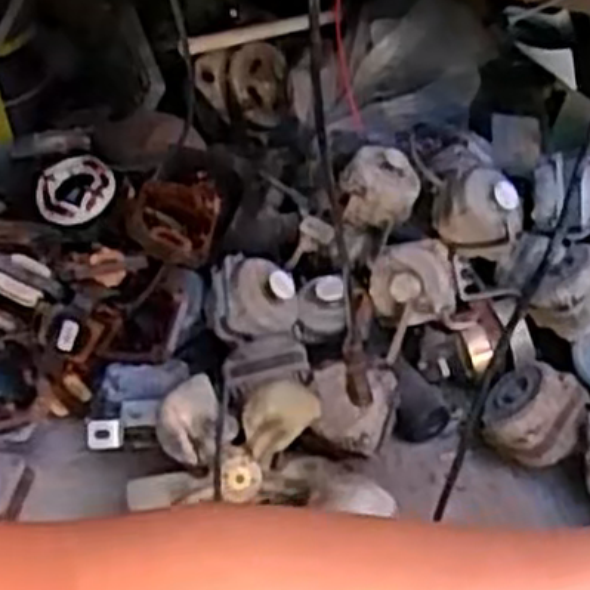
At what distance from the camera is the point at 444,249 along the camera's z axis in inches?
41.38

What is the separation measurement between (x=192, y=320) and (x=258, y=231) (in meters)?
0.117

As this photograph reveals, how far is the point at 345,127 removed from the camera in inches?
47.87

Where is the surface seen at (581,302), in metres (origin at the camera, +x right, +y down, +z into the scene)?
(0.267, 0.007, 0.960)

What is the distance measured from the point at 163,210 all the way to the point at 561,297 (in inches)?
16.11

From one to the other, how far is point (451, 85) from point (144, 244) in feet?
1.429

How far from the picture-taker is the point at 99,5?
139.5cm

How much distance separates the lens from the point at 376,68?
1.264 meters

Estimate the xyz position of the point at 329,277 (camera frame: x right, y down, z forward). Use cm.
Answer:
(3.5, -1.9, 107.6)

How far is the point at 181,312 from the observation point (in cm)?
104.6

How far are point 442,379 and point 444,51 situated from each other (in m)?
0.450

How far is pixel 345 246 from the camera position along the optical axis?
1.111 meters

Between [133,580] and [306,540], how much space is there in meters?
0.050

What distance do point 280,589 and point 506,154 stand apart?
0.971m

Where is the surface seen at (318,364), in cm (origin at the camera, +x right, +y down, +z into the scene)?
(2.4, 6.6, 101.9)

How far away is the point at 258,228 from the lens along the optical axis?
1108mm

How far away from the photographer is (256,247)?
1.094 meters

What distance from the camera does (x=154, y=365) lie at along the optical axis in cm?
102.8
